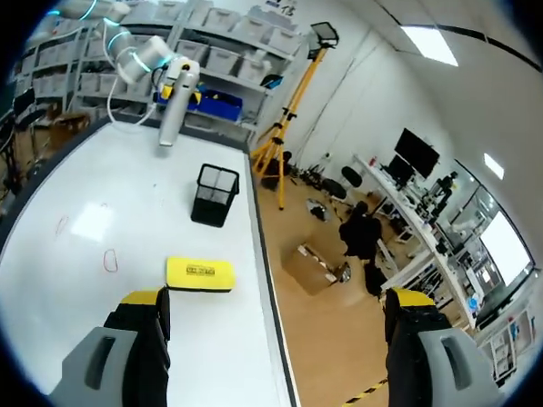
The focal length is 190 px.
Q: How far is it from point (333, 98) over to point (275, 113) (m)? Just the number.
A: 0.85
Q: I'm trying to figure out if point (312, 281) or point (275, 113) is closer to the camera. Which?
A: point (312, 281)
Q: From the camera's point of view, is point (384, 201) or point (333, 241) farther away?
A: point (384, 201)
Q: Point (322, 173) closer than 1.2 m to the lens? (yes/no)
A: No.
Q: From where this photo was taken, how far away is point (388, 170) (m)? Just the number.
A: 2.02
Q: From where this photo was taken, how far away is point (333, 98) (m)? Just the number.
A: 2.26
